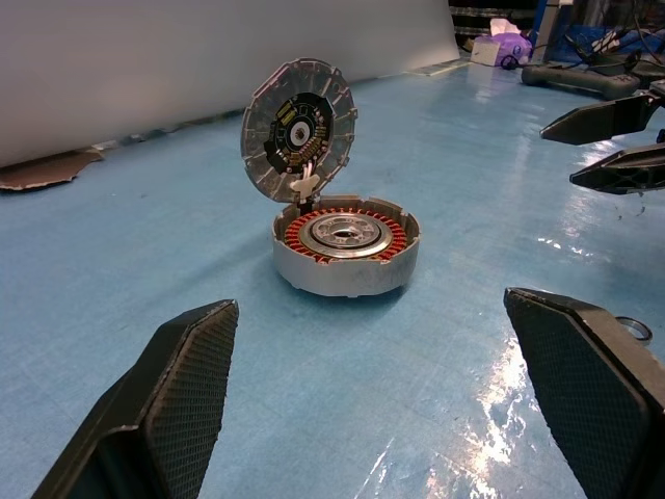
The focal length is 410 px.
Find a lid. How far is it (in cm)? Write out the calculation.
Position in the image: (298, 122)
Endpoints: (250, 178), (346, 82)
Span in the image = √((346 - 250)² + (178 - 82)²) = 136 px
Real span ≈ 8.9 cm
Distance = focal length · real span / span in the image = 410 · 8.9 / 136 = 26.8 cm
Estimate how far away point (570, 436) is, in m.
0.080
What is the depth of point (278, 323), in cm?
23.1
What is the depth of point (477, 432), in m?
0.178
